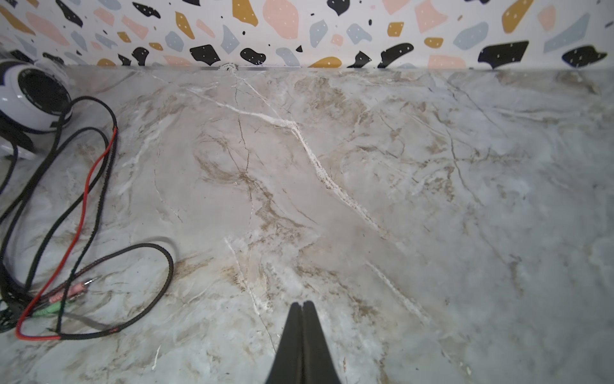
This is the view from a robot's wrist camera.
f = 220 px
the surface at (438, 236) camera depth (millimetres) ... 221
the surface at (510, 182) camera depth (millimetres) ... 236
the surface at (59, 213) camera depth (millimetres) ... 297
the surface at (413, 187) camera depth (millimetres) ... 248
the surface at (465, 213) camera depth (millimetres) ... 227
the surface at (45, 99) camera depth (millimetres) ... 336
